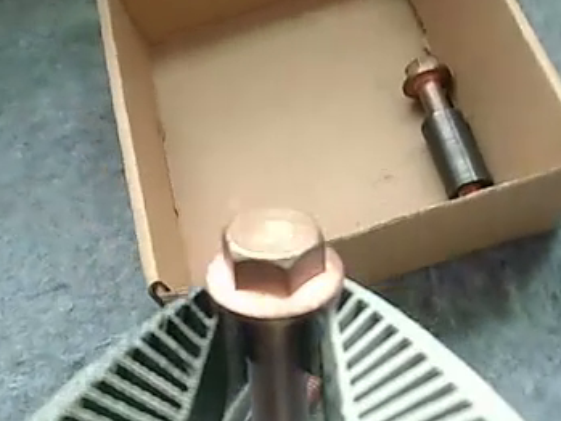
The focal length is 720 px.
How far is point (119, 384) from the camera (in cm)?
9.7
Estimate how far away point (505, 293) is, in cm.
26.9
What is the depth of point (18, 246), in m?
0.31
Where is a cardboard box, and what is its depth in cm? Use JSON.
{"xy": [261, 39], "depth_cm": 34.3}
